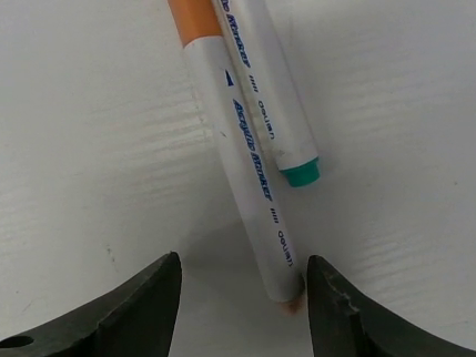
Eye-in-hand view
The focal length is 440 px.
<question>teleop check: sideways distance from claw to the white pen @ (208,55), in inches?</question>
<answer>Left by 0.4 in</answer>
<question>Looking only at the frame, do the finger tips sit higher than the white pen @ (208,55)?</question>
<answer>No</answer>
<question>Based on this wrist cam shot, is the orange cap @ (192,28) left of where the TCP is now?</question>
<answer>Yes</answer>
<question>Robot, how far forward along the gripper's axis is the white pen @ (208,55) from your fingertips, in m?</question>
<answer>0.039 m</answer>
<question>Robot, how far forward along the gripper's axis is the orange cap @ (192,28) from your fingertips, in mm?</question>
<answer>44 mm</answer>
